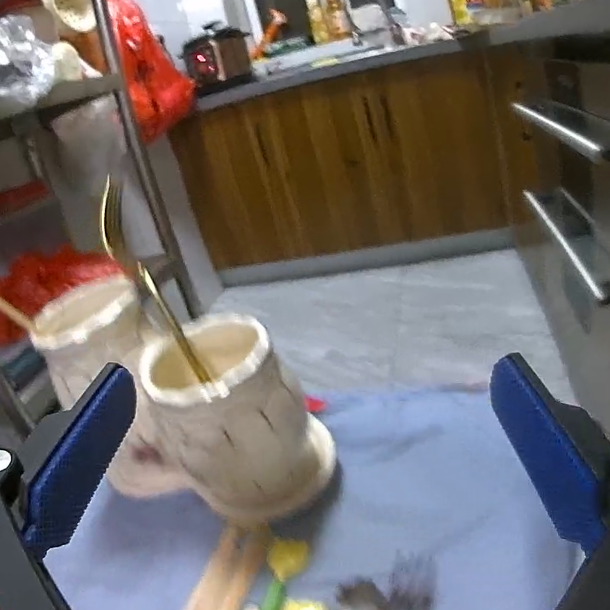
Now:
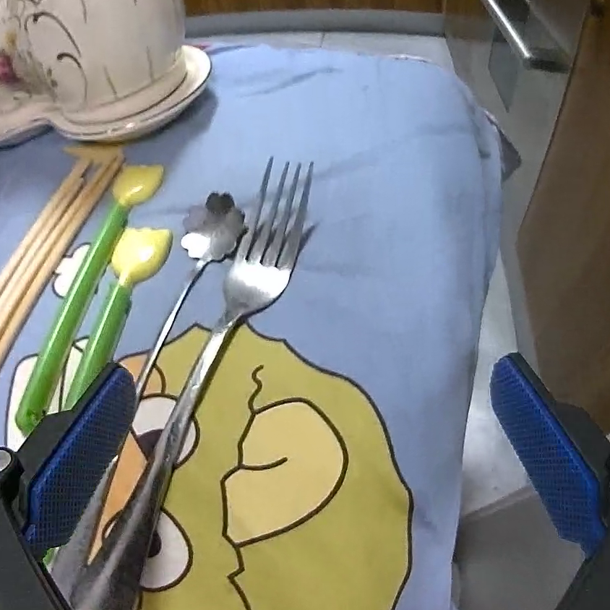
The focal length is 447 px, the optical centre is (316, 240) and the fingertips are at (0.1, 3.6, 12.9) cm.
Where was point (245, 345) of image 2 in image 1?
out of view
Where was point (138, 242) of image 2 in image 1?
out of view
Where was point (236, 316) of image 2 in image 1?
out of view
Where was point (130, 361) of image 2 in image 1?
out of view
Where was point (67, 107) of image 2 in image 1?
[213, 489]
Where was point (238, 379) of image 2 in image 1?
out of view
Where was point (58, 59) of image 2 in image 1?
[210, 472]
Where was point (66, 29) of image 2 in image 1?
[216, 455]
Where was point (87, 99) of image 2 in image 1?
[235, 492]
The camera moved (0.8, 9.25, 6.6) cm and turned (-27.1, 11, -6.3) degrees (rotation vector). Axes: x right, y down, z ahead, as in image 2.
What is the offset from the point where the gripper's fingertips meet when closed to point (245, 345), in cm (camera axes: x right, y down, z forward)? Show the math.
Same point in image 1: out of view, so can't triangulate
Depth ≈ 14.1 cm
Right of the camera = (x - centre x) * depth / focal length = (245 - 316) * 14.1 / 447 = -2.2 cm
Down from the camera = (y - centre y) * depth / focal length = (345 - 240) * 14.1 / 447 = 3.3 cm
From the fingertips = (right, down, depth) - fingertips = (-2.2, 3.3, 14.1) - (0.1, 3.6, 12.9) = (-2.3, -0.3, 1.2) cm
If I closed now, would that point be between the fingertips? maybe
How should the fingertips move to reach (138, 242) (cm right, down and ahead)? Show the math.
Same point in image 1: out of view, so can't triangulate
Depth ≈ 17.0 cm
Right of the camera ≈ -7.2 cm
Down from the camera ≈ 0.1 cm
From the fingertips = (right, down, depth) - fingertips = (-7.2, 0.1, 17.0) - (0.1, 3.6, 12.9) = (-7.3, -3.5, 4.1) cm
If I closed now, would that point be between the fingertips? no
